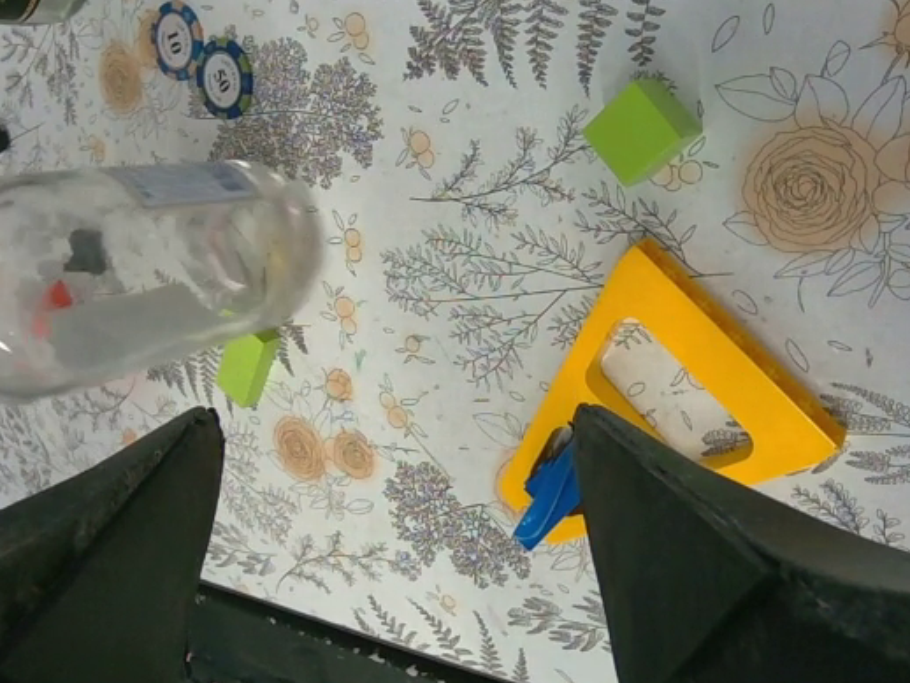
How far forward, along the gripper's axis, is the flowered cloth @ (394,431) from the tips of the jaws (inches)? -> 4.9 inches
